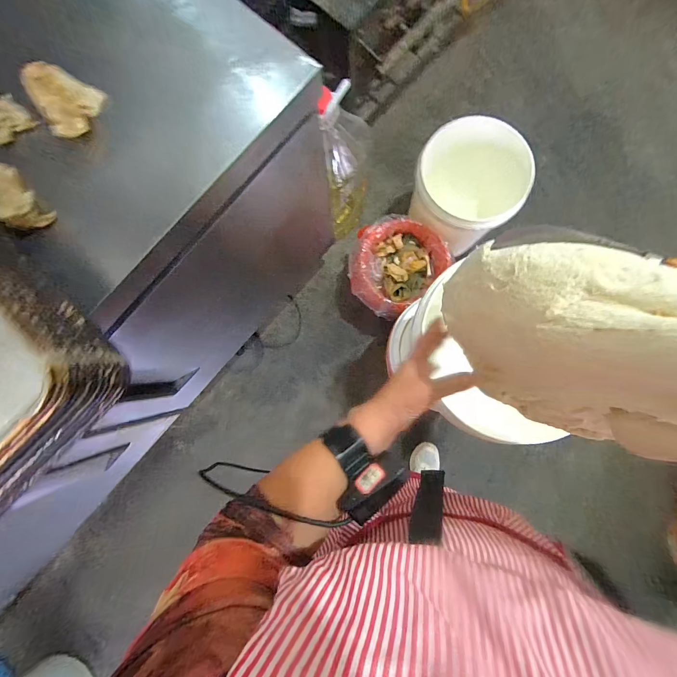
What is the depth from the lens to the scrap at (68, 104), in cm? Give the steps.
Edge pixels: (20, 70), (99, 115)
Physical size across the view ≈ 12.5 cm
Apparent size = √((99 − 20)² + (115 − 70)²) = 91 px
Focal length ≈ 330 px
Depth = focal length × physical size / apparent size = 330 × 12.5 / 91 = 45.3 cm
